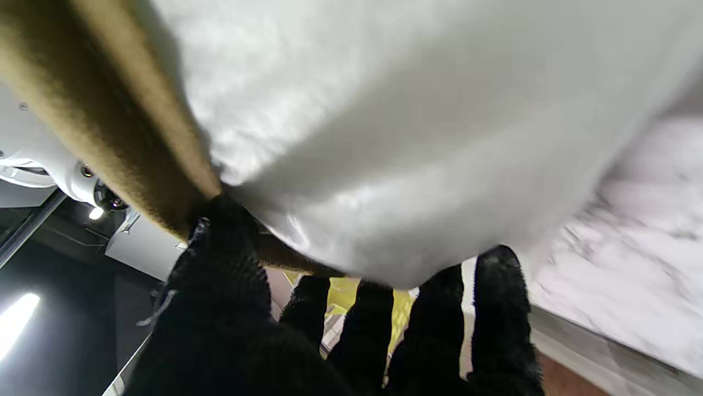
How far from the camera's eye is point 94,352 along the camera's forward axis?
315.5cm

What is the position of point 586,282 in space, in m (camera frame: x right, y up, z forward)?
(0.238, -0.071, 0.293)

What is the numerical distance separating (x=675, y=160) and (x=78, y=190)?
413 millimetres

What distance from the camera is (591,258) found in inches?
9.90

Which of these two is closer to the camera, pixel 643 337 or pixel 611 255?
pixel 611 255

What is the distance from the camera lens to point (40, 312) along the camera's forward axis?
2912mm

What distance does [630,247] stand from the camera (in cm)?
21.1

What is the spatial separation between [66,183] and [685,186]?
0.432m

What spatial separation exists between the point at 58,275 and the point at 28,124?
4.348m

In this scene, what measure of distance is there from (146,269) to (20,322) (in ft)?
6.045

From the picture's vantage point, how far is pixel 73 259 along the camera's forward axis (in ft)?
11.895

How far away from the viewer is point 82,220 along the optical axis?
13.234ft

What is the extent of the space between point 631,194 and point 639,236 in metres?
0.046

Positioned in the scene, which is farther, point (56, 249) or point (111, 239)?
point (111, 239)

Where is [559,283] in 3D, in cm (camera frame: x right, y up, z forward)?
(24.0, -8.1, 33.3)

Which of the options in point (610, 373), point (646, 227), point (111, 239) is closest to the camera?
point (646, 227)

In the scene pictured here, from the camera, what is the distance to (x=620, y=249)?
0.219 metres

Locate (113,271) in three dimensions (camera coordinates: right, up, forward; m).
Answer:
(-3.163, -0.840, 4.074)

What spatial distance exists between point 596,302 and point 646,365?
6.13 inches

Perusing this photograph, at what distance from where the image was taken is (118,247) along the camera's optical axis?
4251 millimetres

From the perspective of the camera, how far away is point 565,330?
434 millimetres

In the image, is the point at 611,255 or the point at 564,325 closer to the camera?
the point at 611,255

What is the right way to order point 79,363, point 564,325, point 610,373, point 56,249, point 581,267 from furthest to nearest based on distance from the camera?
point 56,249
point 79,363
point 564,325
point 610,373
point 581,267
